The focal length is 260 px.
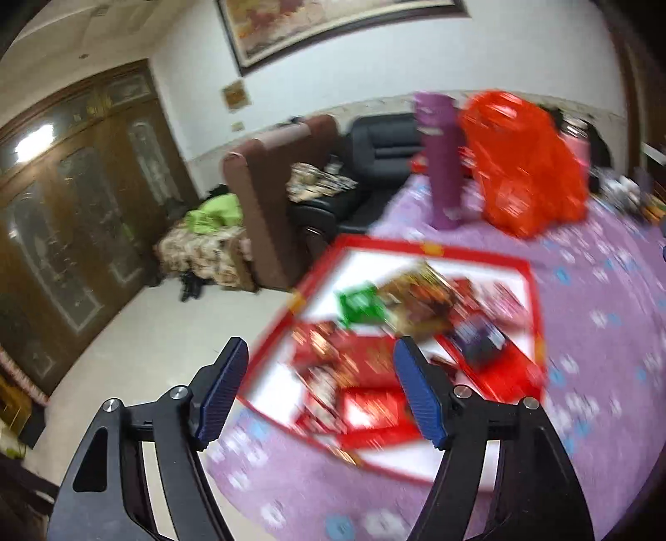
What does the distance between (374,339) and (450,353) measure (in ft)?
0.227

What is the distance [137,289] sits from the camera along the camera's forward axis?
7.807 ft

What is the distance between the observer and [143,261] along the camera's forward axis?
8.010ft

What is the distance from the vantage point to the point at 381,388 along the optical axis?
7.28 inches

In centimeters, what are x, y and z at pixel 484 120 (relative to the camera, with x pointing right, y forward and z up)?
(25.7, 28.9, 23.9)

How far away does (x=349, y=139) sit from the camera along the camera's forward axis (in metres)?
1.551

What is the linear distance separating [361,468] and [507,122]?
46.4cm

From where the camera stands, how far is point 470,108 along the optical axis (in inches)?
11.54

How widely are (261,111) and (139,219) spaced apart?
5.868ft

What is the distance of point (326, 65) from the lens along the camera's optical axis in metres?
1.446

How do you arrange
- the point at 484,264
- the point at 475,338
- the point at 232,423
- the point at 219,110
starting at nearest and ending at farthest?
the point at 475,338, the point at 232,423, the point at 484,264, the point at 219,110

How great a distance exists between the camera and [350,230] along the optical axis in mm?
1257

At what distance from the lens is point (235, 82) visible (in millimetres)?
1821

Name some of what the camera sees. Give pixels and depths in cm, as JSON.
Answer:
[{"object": "red-rimmed tray", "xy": [533, 300], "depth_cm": 19.9}, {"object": "purple flask", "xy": [441, 162], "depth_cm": 31.8}, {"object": "orange-red plastic bag", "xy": [525, 171], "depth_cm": 27.9}]

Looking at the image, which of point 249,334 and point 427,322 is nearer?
point 427,322

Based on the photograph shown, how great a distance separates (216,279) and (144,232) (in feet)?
4.822

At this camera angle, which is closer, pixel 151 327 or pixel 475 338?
pixel 475 338

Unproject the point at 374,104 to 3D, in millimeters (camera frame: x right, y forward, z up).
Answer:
(384, 1524, 1199)
